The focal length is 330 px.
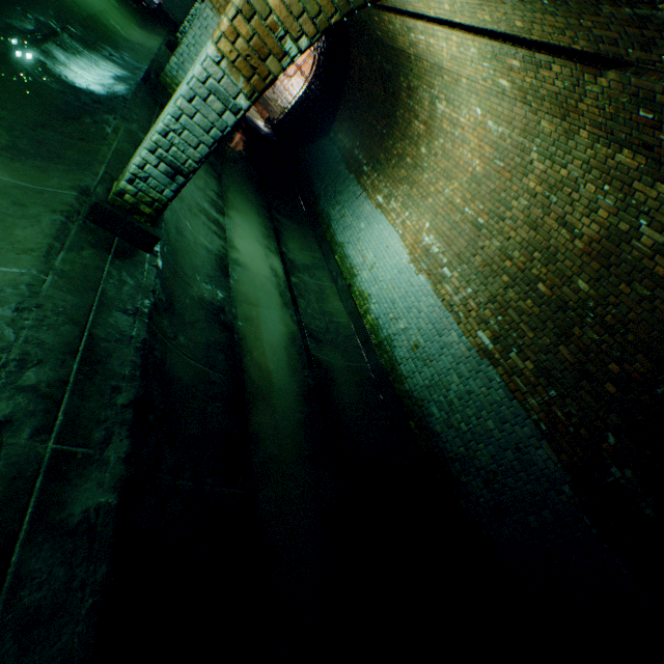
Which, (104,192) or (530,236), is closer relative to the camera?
(104,192)

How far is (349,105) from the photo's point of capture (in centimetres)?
1152

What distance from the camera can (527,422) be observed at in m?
4.59

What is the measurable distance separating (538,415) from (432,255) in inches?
142

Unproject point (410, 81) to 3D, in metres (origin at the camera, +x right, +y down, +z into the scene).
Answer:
(1.82, -5.83, 7.73)

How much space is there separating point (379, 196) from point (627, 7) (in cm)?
665

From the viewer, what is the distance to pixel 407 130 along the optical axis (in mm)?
8289

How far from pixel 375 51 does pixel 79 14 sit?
7000 millimetres

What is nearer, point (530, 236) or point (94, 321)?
point (94, 321)

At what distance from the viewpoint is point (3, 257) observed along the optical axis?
2398 millimetres

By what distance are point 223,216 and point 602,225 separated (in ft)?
19.7

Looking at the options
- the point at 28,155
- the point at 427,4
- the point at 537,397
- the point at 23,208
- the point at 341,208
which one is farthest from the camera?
the point at 341,208

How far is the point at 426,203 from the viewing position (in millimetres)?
7363

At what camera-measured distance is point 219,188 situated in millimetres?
7145

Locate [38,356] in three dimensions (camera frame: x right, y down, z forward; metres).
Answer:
(-1.84, 0.15, 2.08)

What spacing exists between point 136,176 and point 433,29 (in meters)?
5.27

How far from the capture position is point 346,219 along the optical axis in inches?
368

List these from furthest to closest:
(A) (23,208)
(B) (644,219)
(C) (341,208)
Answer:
(C) (341,208)
(B) (644,219)
(A) (23,208)

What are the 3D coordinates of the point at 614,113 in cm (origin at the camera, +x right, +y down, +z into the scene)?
(271, -210, 319)

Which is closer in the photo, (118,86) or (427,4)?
(427,4)

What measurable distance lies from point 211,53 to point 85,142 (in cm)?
248

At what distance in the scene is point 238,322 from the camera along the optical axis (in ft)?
16.0

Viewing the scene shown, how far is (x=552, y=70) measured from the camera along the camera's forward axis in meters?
3.52
